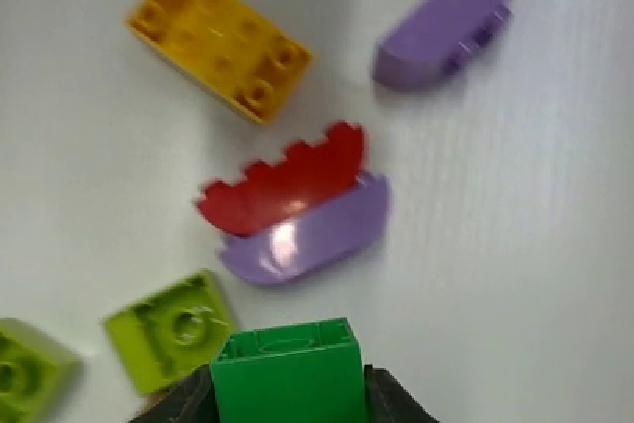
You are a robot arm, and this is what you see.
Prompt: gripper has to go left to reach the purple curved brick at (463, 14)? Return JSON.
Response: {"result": false}

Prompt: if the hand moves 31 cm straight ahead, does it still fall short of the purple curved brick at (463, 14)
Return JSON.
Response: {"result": false}

